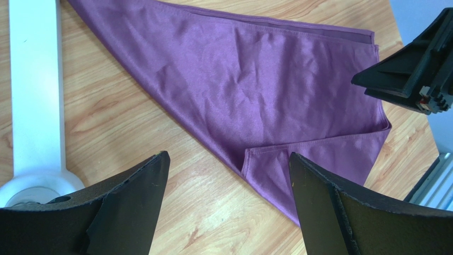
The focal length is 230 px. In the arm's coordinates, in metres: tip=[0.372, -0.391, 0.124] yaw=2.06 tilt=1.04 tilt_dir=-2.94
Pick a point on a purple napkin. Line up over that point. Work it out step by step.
Purple napkin: at (246, 74)
Where the gripper would land: (185, 156)
Offset right in the image ≈ 0.071 m
Offset up in the image ≈ 0.100 m
Image right, in the arm's axes = (cos(yaw), sin(yaw)) = (cos(2.06), sin(2.06)) = (-0.470, 0.883)
Image up, in the arm's axes = (-sin(yaw), cos(yaw)) = (-0.883, -0.470)
Move = offset right × image right + offset up × image up = 0.071 × (-0.470, 0.883) + 0.100 × (-0.883, -0.470) = (-0.122, 0.016) m
Target = tip + move = (0.372, -0.391) + (-0.122, 0.016) = (0.250, -0.375) m
Length of the move = √((-0.122)² + 0.016²) = 0.123 m
Lined up to begin with (within 0.02 m)? 0.123 ≥ 0.02, so no
